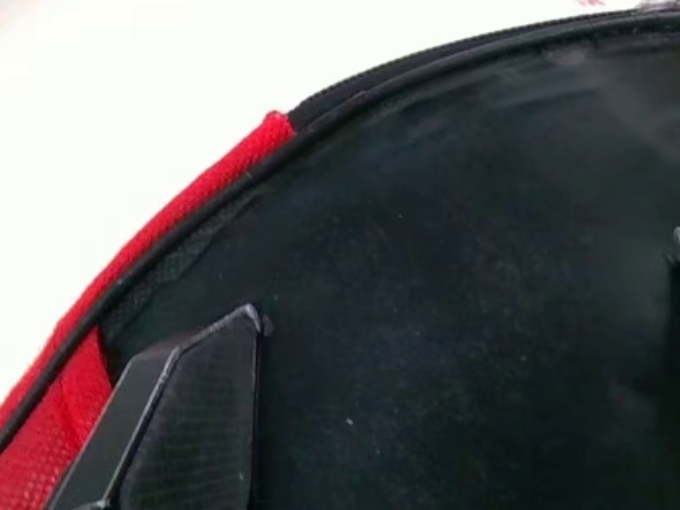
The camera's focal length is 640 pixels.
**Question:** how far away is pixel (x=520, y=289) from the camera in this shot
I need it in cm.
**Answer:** 9.6 cm

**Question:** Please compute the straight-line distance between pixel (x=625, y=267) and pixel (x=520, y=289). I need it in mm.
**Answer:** 17 mm

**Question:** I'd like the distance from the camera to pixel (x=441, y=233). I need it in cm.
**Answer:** 10.3 cm

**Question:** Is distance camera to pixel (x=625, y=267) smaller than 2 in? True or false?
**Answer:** False

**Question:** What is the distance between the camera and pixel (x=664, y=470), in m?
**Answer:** 0.082 m

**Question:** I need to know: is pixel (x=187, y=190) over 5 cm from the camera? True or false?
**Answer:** True

